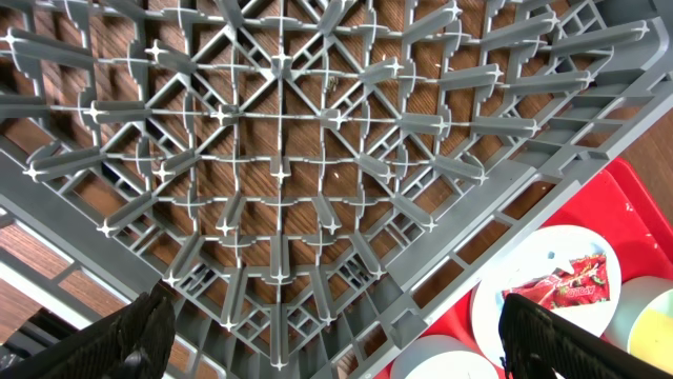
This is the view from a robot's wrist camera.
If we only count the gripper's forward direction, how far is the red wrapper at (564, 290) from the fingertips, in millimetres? 213 mm.
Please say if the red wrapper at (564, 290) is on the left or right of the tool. Right.
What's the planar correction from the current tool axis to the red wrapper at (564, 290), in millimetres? 247 mm to the right, 187 mm down.
